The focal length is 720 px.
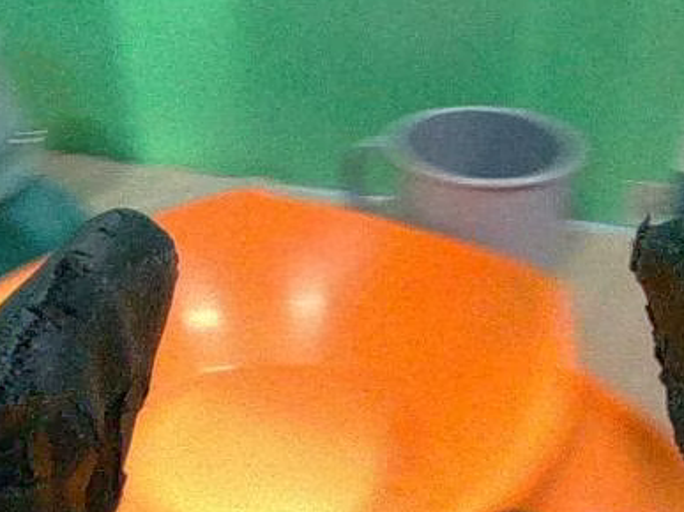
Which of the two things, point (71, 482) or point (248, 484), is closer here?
point (71, 482)

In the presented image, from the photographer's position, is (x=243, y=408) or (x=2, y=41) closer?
(x=243, y=408)

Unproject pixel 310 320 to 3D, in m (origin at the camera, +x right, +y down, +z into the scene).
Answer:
(-0.013, 0.026, 0.295)

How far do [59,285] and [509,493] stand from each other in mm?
158

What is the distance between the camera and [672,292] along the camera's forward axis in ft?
0.294

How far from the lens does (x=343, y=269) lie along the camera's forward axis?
0.297 meters

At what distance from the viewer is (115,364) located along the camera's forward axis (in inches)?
3.16

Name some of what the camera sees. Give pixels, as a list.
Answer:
- orange bowl (324, 385)

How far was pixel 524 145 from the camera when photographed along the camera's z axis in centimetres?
32.9

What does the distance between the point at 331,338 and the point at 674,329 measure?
208mm

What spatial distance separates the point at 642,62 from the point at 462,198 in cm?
13.2

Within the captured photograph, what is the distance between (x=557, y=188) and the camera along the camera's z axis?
0.935ft

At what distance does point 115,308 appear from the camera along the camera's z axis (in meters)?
0.082

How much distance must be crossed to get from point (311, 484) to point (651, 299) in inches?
6.86

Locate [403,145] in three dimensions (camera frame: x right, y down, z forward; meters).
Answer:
(0.029, -0.052, 0.330)

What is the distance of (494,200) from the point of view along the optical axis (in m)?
0.278

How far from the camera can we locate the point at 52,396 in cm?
6.8
